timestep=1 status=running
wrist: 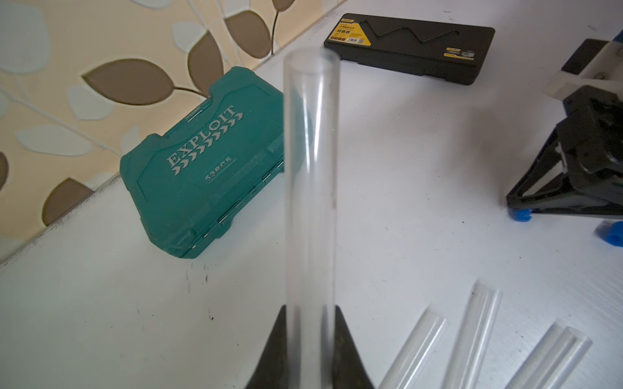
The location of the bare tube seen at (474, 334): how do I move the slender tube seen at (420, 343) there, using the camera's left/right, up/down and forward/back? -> right by 4.6cm, up by 1.1cm, back by 0.5cm
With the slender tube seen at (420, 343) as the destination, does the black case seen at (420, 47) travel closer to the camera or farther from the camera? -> closer
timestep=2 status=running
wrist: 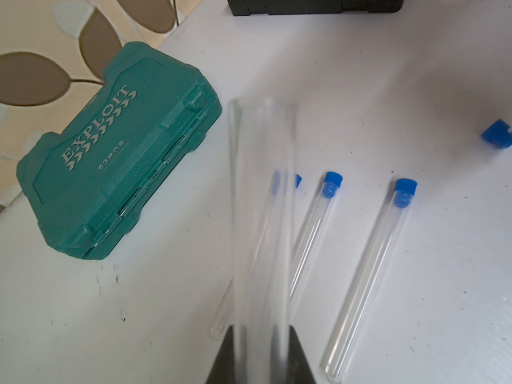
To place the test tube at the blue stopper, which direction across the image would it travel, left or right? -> right
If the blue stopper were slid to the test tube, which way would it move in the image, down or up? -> down
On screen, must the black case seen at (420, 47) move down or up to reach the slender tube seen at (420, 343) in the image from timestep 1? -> down
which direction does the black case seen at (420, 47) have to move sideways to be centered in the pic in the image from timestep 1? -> left
